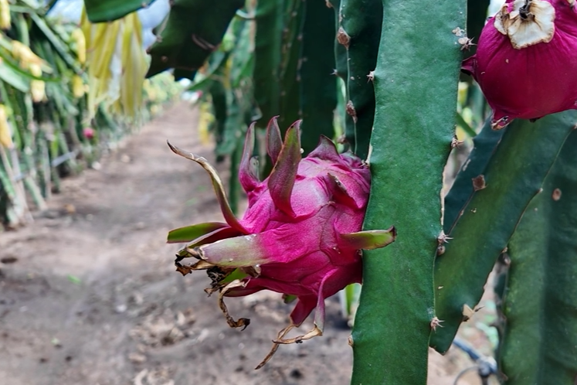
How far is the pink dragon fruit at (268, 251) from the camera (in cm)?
35.4
